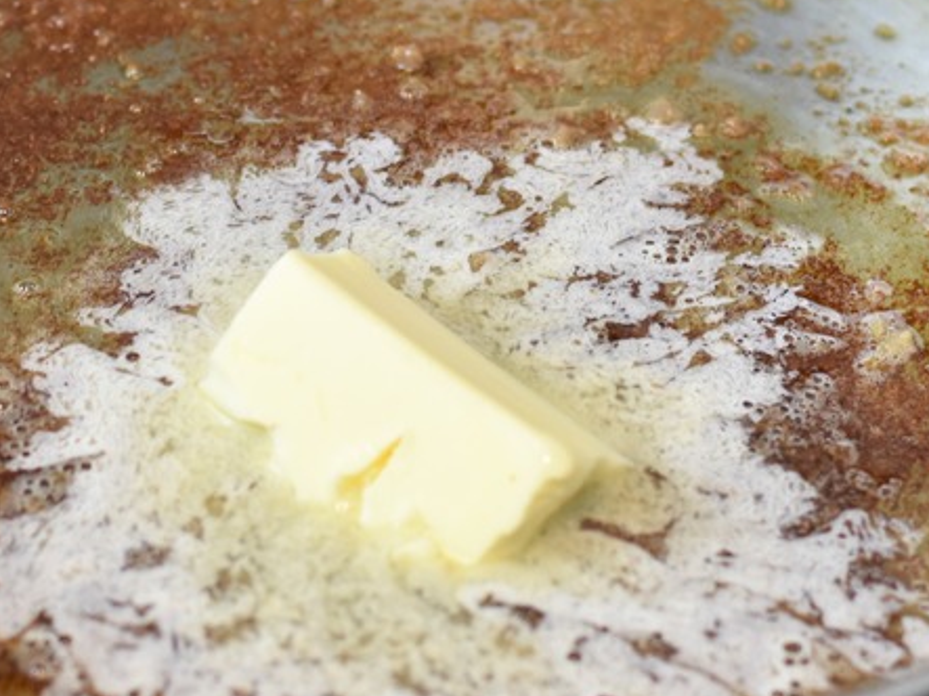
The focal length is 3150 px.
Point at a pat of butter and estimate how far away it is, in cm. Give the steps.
Pixel: (395, 409)
Opposite edges: (231, 321), (554, 506)
Size in the image = √((554 - 231)² + (506 - 321)²) = 372 px
Physical size ≈ 5.2 cm
Distance = focal length · physical size / size in the image = 3150 · 5.2 / 372 = 44.0 cm
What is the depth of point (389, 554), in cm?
43.8
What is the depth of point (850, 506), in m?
0.45
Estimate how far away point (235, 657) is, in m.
0.43
